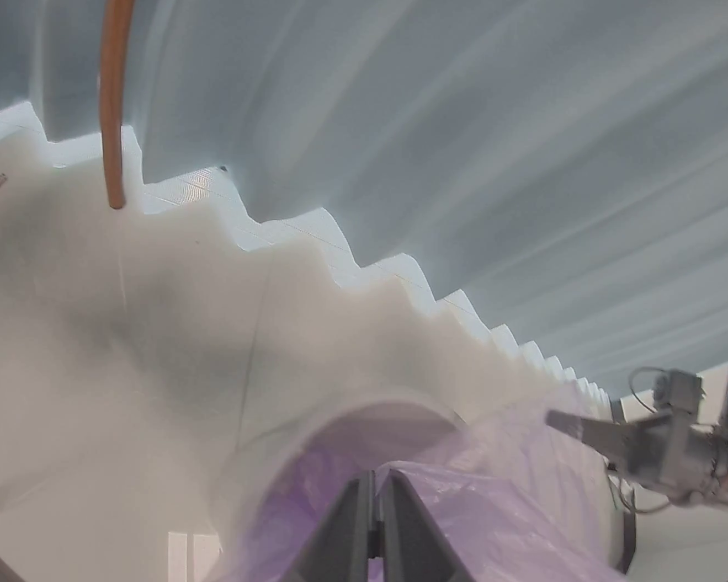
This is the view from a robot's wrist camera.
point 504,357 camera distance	0.78m
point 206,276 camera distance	0.38m
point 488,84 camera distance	0.30m
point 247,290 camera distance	0.41m
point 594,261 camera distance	0.49m
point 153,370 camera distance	0.29m
